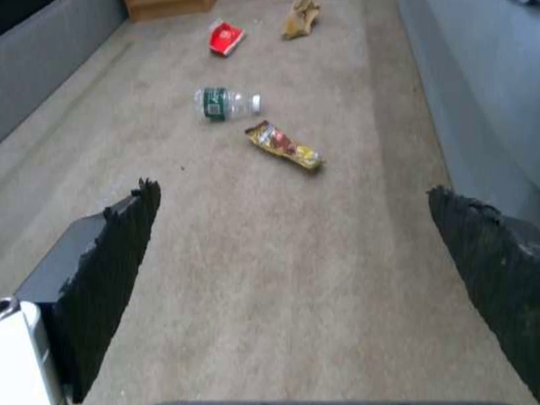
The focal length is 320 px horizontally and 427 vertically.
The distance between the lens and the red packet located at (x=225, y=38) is 1.127 metres.
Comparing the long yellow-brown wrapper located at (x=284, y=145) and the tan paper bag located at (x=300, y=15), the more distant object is the tan paper bag.
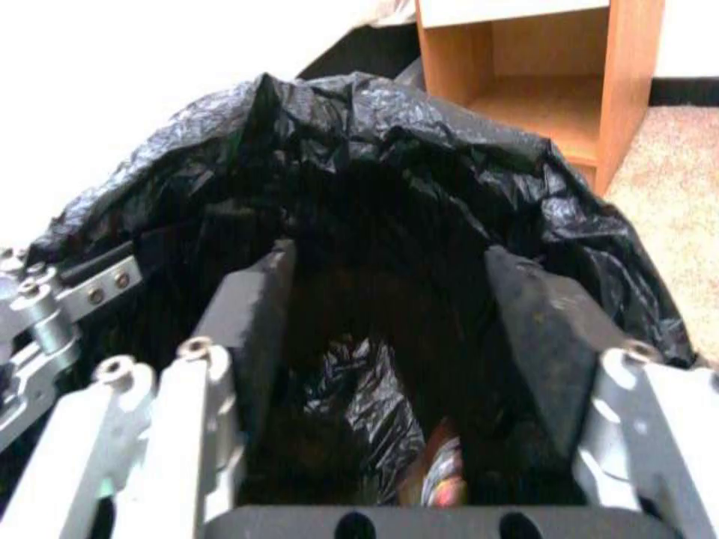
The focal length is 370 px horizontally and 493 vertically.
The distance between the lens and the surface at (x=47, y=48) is 0.427 metres.
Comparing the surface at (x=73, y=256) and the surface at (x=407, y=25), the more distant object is the surface at (x=407, y=25).
